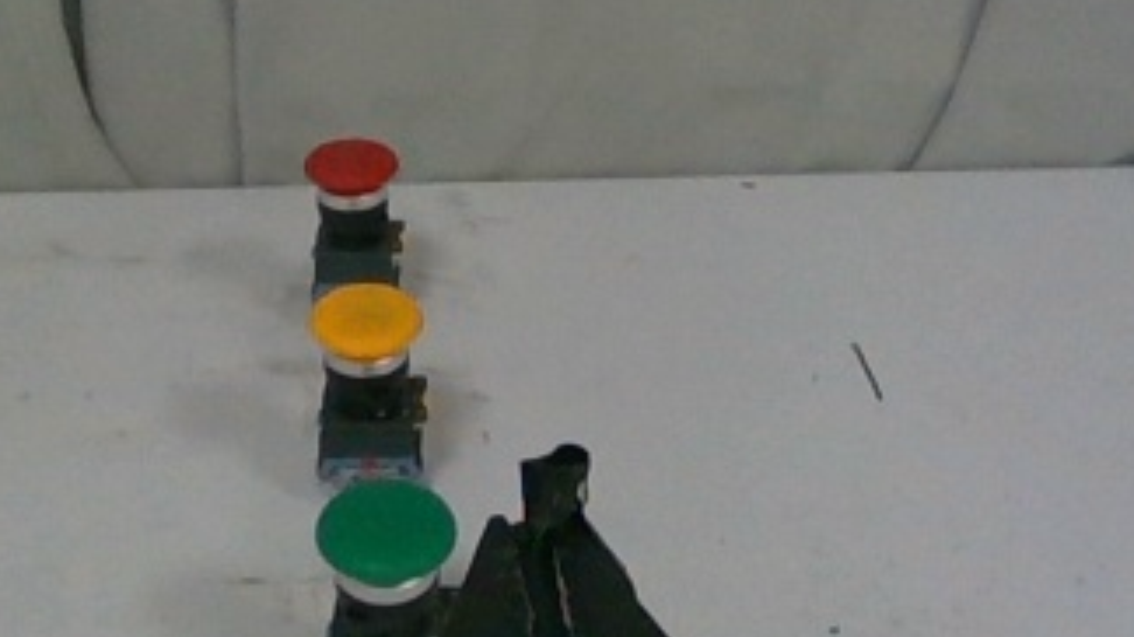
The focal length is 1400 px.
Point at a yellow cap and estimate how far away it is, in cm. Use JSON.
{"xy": [365, 320], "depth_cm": 46.3}
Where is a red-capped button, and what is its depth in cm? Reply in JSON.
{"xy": [348, 162], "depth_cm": 56.1}
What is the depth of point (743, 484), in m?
0.50
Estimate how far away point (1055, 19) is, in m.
0.63
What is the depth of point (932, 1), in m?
0.63
